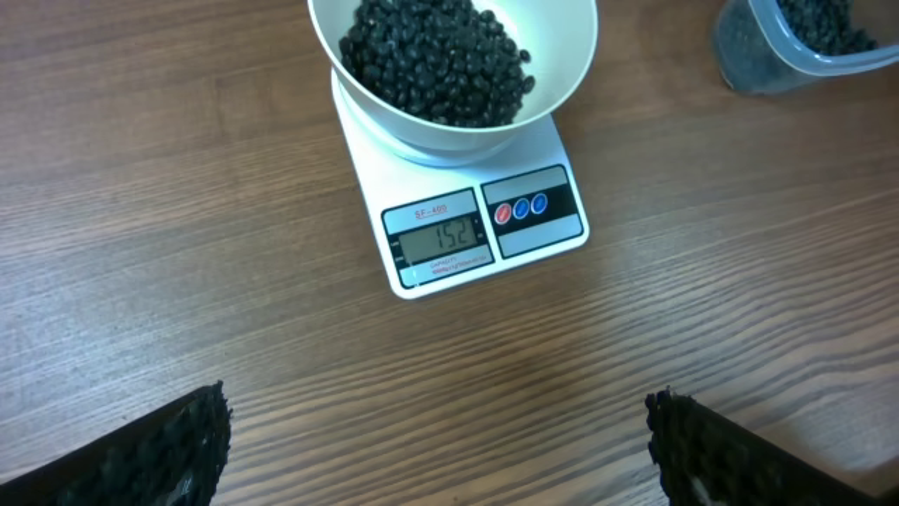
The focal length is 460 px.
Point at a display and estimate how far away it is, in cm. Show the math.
Location: (429, 243)
Edges: (402, 251), (472, 230)
Span in pixels = sqrt((472 - 402)^2 + (251 - 230)^2) = 73 px
Actual span ≈ 5.1 cm
Depth = focal length * actual span / span in pixels = 460 * 5.1 / 73 = 32.1 cm
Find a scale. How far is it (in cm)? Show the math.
Location: (475, 218)
Edges: (363, 189), (557, 132)
Span in pixels = sqrt((557 - 363)^2 + (189 - 132)^2) = 202 px
Actual span ≈ 14.9 cm
Depth = focal length * actual span / span in pixels = 460 * 14.9 / 202 = 33.9 cm
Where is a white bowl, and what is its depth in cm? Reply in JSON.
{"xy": [551, 27], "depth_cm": 30.6}
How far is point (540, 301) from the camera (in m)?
0.336
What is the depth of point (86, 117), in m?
0.304
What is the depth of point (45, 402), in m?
0.266
